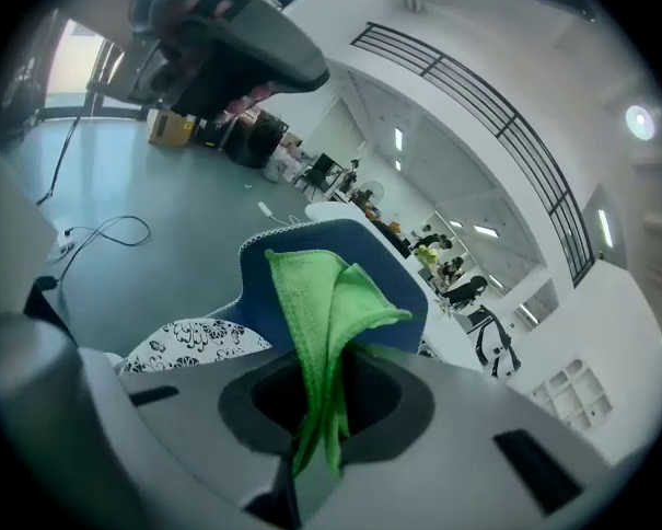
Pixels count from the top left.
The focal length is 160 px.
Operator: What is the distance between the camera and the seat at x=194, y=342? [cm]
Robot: 27.5
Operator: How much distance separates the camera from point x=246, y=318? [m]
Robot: 0.411
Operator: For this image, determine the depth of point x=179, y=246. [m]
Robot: 0.773
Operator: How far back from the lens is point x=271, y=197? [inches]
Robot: 75.8
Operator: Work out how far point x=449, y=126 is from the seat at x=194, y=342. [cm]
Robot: 307.1
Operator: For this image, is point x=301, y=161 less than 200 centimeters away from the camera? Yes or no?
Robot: no
